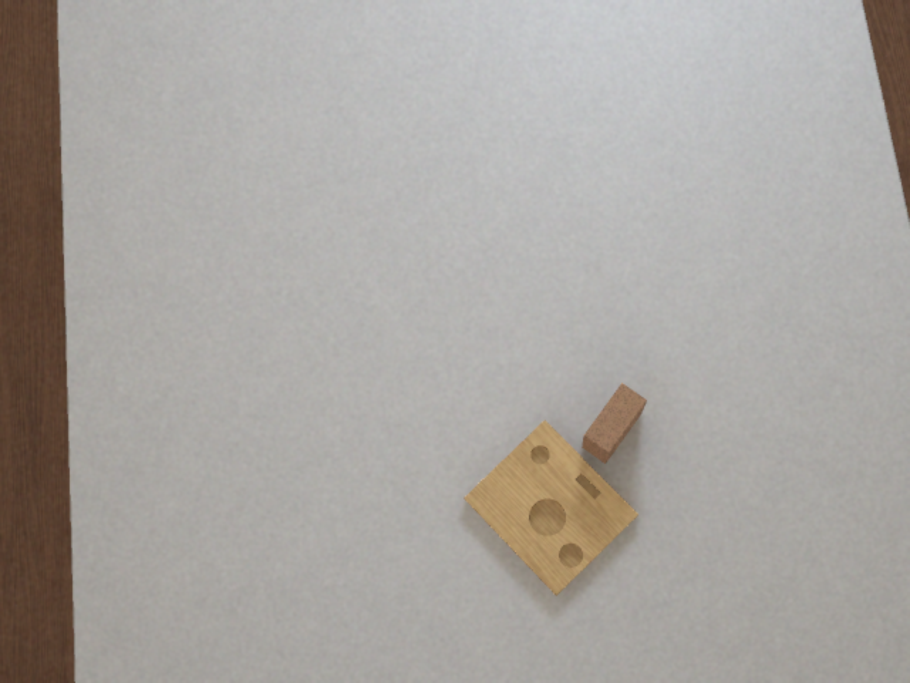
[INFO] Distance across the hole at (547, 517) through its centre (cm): 3
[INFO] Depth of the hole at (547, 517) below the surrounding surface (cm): 1
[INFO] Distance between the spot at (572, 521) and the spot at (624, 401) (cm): 12
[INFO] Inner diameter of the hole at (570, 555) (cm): 2
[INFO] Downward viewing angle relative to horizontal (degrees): 76
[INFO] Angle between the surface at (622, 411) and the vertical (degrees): 90
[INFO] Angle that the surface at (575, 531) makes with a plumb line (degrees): 90
